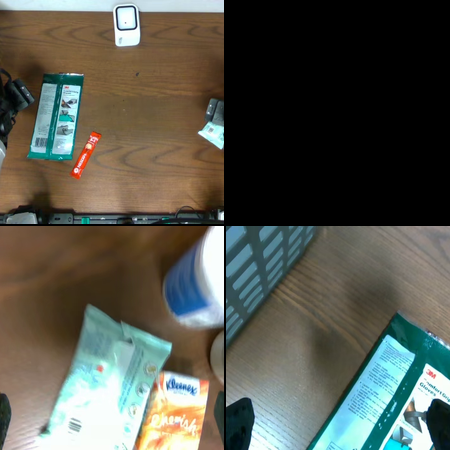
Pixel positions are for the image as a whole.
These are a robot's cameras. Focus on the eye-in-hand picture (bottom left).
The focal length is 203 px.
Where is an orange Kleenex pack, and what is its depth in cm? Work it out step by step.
Position in the image: (173, 413)
Edges: (145, 409), (202, 422)
Span in the image = √((202 − 145)² + (422 − 409)²) = 58 px
True span ≈ 5.3 cm
Depth = focal length × true span / span in the image = 203 × 5.3 / 58 = 18.5 cm
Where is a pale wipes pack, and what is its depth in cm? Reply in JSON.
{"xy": [99, 388], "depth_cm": 17.5}
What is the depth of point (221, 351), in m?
0.191
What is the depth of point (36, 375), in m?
0.188
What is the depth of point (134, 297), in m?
0.205
